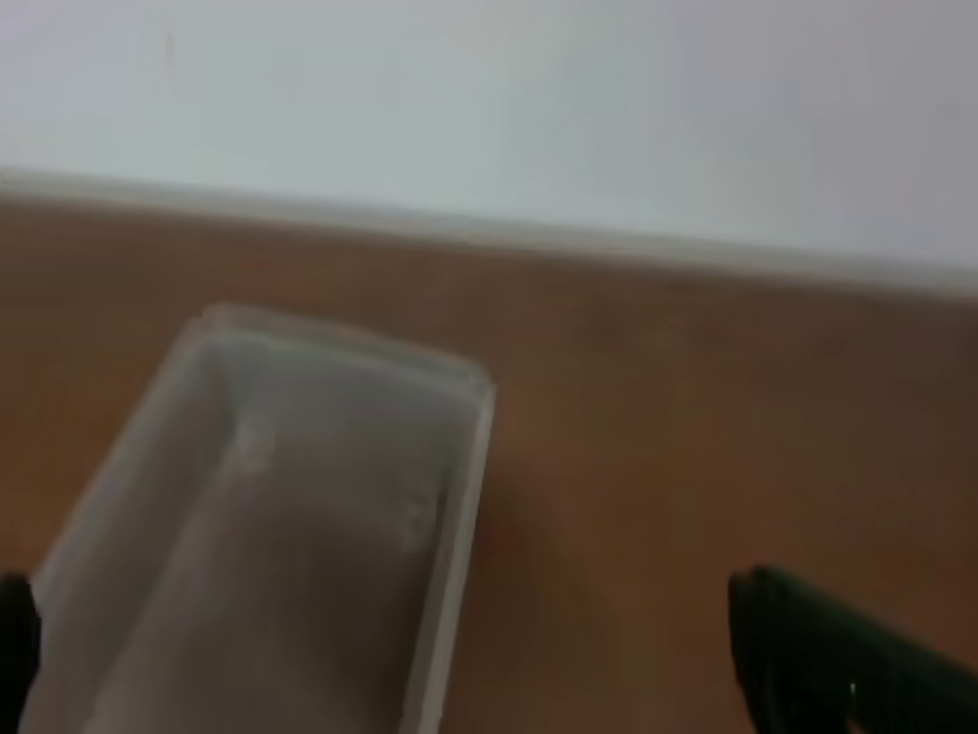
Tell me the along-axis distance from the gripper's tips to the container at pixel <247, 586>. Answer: Roughly 23cm
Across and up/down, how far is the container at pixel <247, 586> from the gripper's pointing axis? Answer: 10cm to the left, 23cm down
